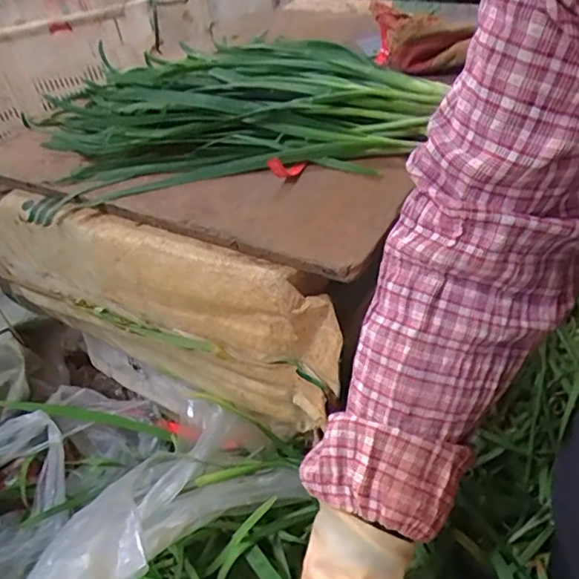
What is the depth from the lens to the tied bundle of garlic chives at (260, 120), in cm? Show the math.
Opposite edges: (45, 147), (448, 84)
Real span across the line of sight: about 41.3 cm
Span in the image = sqrt((448 - 45)^2 + (147 - 84)^2) = 408 px
Focal length: about 530 px
Depth = focal length * real span / span in the image = 530 * 41.3 / 408 = 53.6 cm
